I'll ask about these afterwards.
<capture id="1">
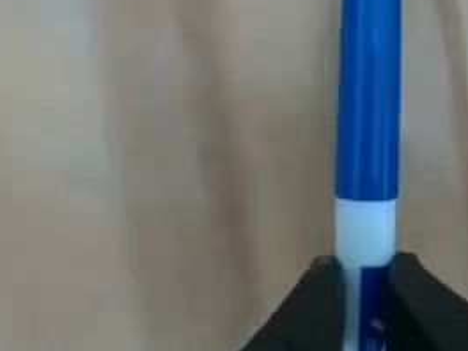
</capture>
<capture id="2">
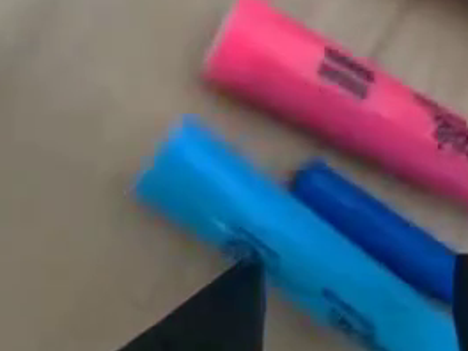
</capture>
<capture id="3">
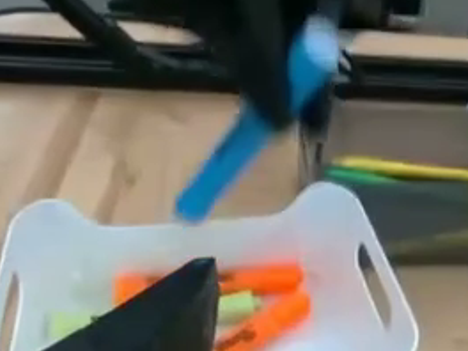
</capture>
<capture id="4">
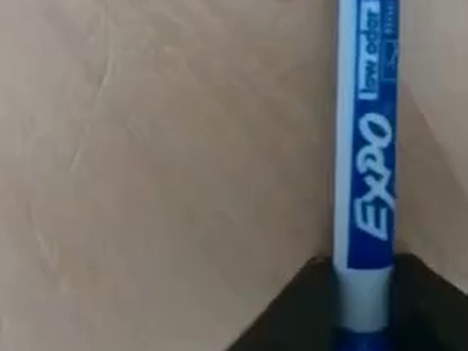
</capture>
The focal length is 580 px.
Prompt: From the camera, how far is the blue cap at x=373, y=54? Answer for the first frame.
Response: 9.2 centimetres

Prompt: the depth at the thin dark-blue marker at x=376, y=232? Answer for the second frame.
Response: 11.4 centimetres

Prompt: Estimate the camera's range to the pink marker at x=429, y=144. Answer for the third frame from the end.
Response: 11.3 centimetres

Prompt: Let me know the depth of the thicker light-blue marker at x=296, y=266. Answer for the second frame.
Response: 10.6 centimetres

